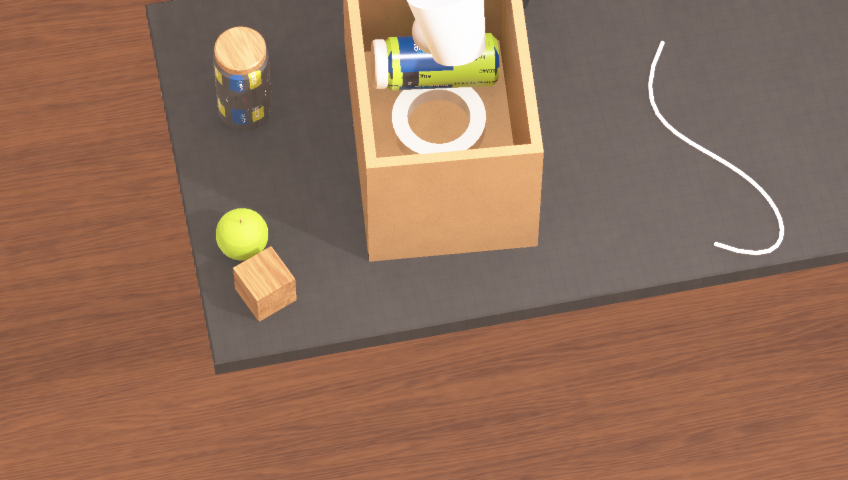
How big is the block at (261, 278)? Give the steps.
Actual size: about 7.0 cm
Endpoints: (250, 258), (279, 309)
Size in the image = sqrt((279 - 250)^2 + (309 - 258)^2) = 59 px
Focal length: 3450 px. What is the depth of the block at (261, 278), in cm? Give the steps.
Depth = focal length * actual size / size in the image = 3450 * 7.0 / 59 = 409.3 cm
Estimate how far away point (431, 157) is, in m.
3.871
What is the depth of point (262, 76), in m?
4.050
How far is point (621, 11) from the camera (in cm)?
422.6
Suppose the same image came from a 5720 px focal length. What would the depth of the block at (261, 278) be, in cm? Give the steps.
Depth = focal length * actual size / size in the image = 5720 * 7.0 / 59 = 678.6 cm
